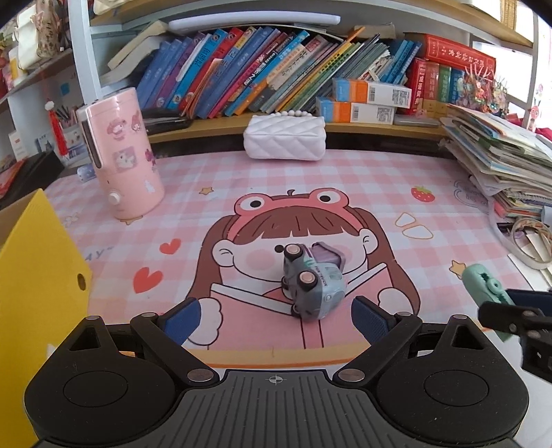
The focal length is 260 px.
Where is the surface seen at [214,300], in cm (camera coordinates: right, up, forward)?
(-5.3, -5.3, 20.8)

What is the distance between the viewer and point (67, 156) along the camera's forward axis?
1.633 ft

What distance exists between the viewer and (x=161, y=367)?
6.5 centimetres

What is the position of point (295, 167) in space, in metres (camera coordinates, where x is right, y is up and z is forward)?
(0.026, 0.104, 0.371)

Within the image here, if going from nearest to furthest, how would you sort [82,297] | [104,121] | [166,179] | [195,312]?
[195,312]
[82,297]
[104,121]
[166,179]

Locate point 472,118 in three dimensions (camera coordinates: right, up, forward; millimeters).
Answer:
(293, 181, 274)

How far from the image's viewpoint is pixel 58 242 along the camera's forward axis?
17.1 centimetres

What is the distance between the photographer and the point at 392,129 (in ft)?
1.34

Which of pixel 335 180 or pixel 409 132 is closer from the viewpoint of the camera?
pixel 335 180

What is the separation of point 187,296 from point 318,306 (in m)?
0.12

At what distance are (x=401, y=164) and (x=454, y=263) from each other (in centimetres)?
21.9

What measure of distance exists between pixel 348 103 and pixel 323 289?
0.37 metres

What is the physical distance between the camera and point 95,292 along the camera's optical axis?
0.21 meters

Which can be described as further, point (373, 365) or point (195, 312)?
point (195, 312)

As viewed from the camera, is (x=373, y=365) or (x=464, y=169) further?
(x=464, y=169)

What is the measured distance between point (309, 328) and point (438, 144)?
0.45m

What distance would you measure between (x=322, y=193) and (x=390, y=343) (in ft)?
0.86

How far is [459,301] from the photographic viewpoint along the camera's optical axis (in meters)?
0.19

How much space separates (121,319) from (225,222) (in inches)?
5.99

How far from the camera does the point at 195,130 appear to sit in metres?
0.43

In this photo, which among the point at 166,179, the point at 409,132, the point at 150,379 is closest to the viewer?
the point at 150,379

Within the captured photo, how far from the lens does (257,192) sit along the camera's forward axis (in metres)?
0.33

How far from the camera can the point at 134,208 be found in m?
0.29
